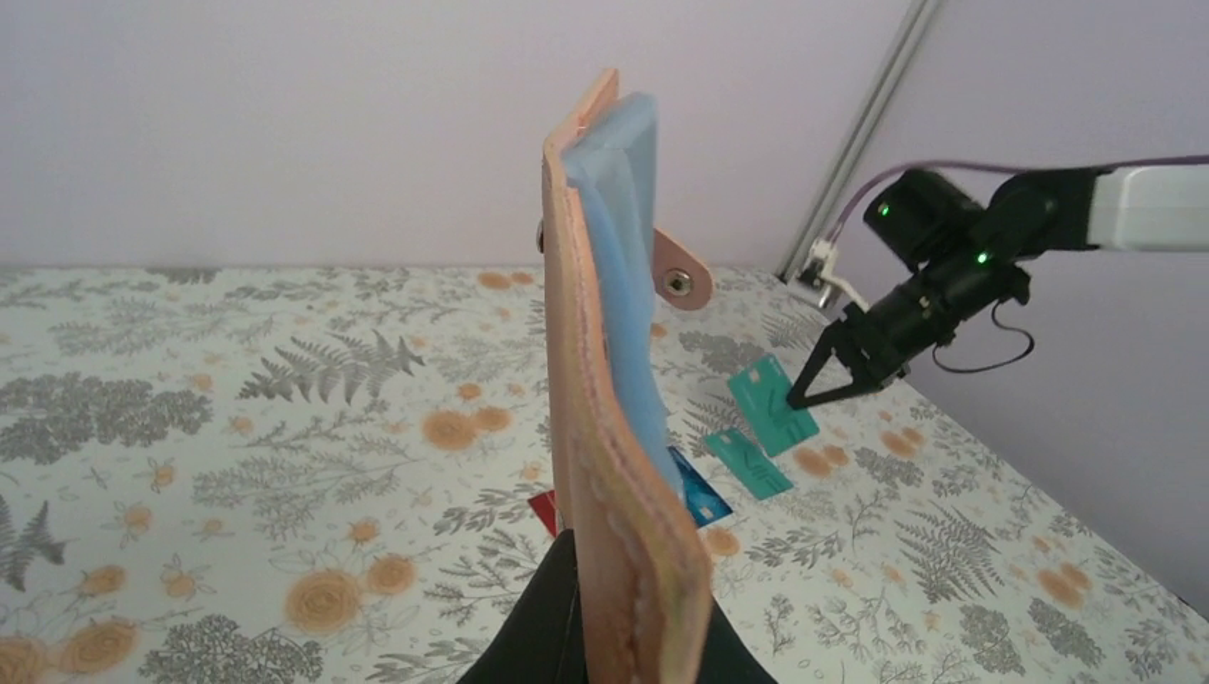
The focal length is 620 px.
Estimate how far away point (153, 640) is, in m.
0.323
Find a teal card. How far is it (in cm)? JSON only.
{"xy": [783, 426], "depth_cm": 57.8}
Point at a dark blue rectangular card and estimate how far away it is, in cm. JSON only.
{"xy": [703, 499], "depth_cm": 53.7}
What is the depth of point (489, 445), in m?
0.514
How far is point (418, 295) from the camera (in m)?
0.662
